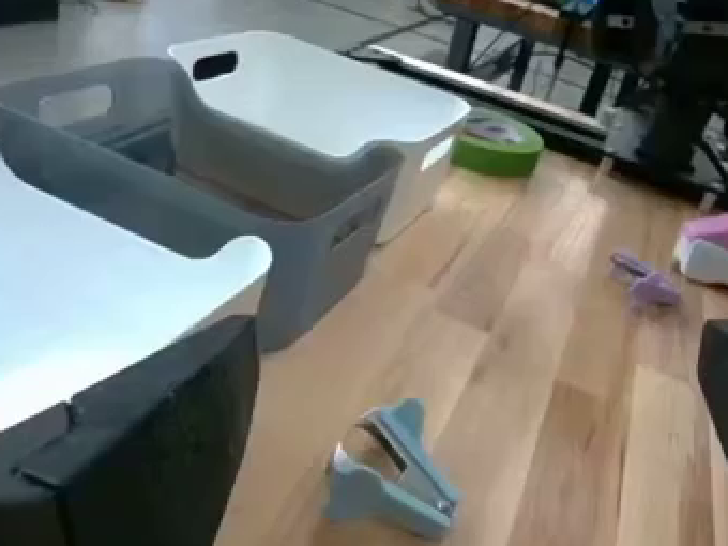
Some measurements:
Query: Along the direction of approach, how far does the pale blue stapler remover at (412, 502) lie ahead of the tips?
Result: 4.9in more.
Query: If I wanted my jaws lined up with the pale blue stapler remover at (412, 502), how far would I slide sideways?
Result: Maybe 0.5in left.
